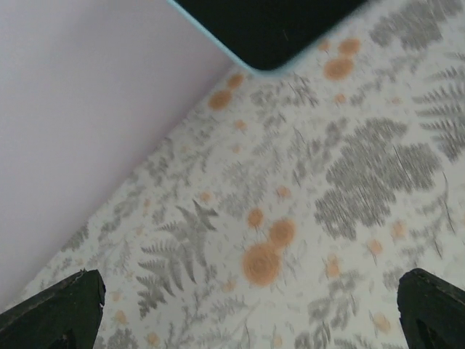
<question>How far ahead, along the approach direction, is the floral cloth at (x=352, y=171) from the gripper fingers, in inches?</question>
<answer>Around 10.0 in</answer>
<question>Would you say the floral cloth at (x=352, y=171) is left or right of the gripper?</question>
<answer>Right</answer>
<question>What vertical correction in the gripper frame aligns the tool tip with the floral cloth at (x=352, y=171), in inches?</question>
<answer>3.0 in down</answer>
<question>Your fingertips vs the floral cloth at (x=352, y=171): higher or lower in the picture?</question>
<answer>Lower</answer>
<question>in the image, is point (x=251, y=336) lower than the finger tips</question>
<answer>Yes</answer>
